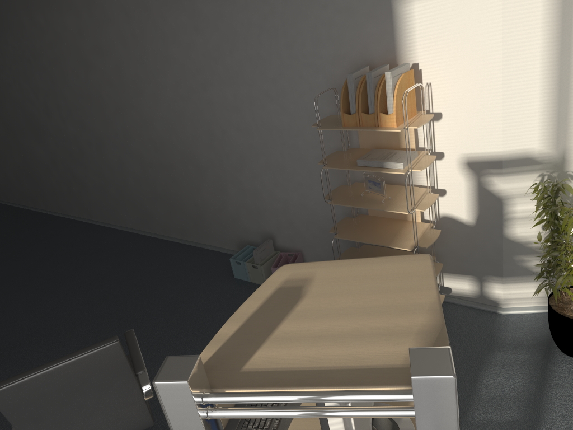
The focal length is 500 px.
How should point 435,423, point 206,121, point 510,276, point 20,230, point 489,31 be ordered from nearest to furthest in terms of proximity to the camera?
point 435,423 < point 489,31 < point 510,276 < point 206,121 < point 20,230

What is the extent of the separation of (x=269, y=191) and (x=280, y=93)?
2.79ft

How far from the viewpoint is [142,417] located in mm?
2237

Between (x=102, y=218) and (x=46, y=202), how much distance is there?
1303 mm

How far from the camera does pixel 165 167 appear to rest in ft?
15.7

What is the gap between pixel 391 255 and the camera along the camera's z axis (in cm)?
344

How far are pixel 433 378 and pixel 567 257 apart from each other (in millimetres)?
2257

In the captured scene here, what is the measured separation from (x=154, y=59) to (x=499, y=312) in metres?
3.33

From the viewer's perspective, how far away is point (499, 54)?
2612mm

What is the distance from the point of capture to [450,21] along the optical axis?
2.68 meters

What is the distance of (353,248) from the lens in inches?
143

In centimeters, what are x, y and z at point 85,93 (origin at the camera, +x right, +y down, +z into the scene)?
(-203, -123, 503)

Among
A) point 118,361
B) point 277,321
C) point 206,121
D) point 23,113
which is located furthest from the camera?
point 23,113

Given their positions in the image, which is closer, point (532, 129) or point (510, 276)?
point (532, 129)

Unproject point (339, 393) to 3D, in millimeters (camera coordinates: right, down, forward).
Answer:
(96, 325, 904)

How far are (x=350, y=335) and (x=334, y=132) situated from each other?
2521 millimetres

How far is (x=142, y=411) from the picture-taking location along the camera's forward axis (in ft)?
7.31

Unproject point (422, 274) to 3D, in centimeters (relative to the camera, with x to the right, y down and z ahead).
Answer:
(34, 15, 124)

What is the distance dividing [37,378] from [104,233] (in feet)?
13.4

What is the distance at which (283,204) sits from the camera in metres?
4.06

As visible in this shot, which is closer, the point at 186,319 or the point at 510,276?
the point at 510,276

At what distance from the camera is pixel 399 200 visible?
305 centimetres
